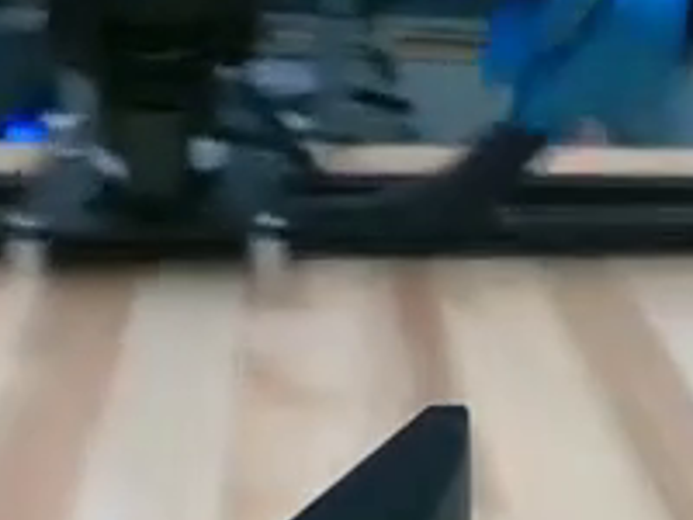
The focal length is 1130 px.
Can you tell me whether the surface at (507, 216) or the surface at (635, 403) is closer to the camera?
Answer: The surface at (635, 403)
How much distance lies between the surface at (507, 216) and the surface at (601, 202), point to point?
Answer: Around 6.0 cm
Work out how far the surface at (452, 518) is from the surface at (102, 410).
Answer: Around 34.5 cm
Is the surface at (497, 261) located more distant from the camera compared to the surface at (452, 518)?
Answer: Yes
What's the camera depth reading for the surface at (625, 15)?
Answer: Around 12.0 cm
